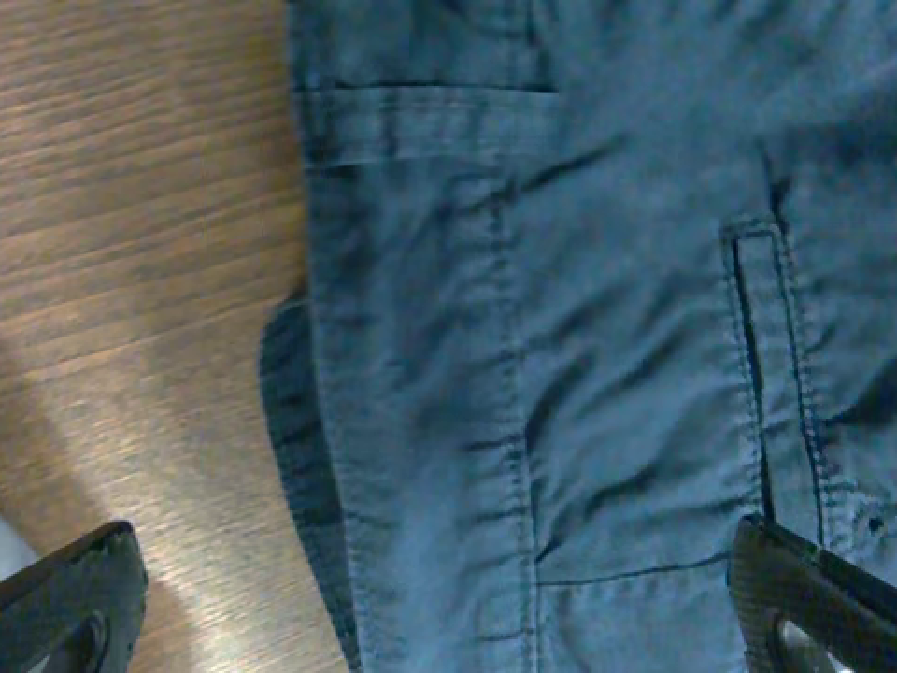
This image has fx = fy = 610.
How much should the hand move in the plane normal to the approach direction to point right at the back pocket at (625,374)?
You'd move 0.058m right and 0.021m down.
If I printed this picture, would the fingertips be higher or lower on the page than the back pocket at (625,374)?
The fingertips are lower in the picture.
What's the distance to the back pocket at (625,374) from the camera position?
Depth: 0.188m.
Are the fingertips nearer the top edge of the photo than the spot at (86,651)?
Yes.
